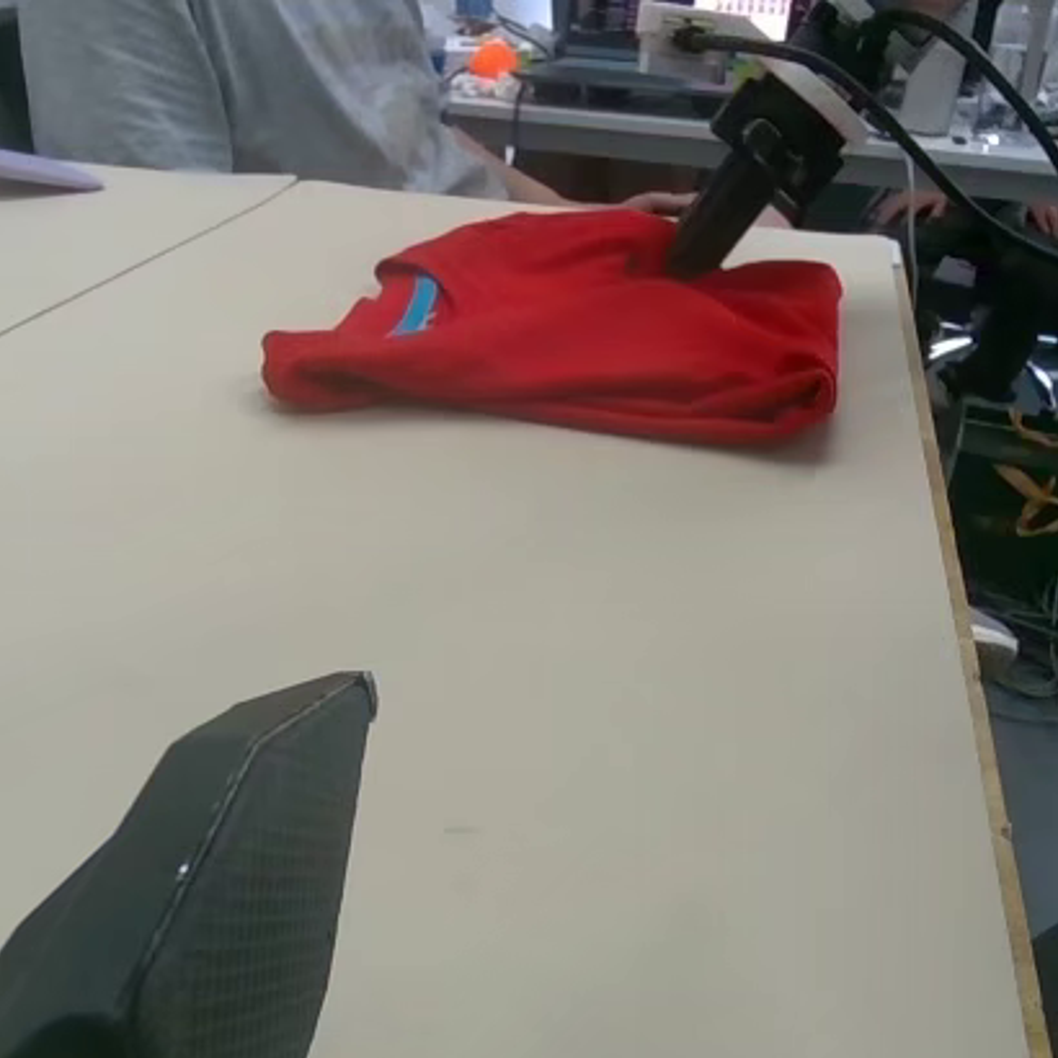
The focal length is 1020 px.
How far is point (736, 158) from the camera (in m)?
0.446
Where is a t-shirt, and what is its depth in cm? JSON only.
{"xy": [303, 89], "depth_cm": 83.7}
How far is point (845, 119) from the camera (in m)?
0.424
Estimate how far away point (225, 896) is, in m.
0.066
